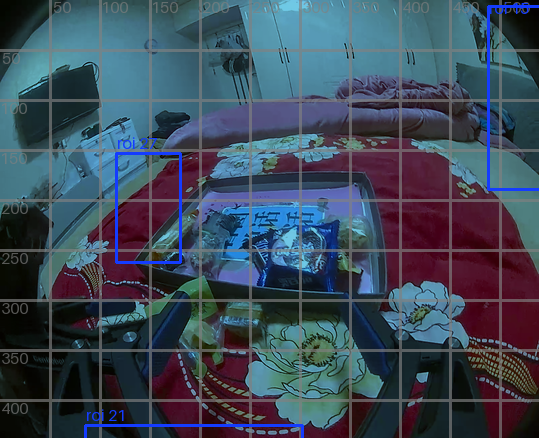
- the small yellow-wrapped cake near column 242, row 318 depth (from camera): 17.0 cm
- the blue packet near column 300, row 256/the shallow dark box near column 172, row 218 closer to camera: the blue packet
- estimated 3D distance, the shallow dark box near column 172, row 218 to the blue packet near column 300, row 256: 23.7 cm
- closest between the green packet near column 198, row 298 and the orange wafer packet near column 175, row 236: the green packet
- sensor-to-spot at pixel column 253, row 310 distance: 17.6 cm
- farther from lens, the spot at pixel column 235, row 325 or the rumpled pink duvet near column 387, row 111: the rumpled pink duvet near column 387, row 111
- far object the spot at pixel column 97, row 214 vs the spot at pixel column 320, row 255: the spot at pixel column 97, row 214
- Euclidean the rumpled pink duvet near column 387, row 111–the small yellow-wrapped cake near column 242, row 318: 75.8 cm
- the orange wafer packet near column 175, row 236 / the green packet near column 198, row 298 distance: 12.7 cm
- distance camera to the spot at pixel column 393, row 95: 52.0 cm
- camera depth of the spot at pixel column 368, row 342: 7.4 cm
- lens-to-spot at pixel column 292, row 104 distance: 67.3 cm
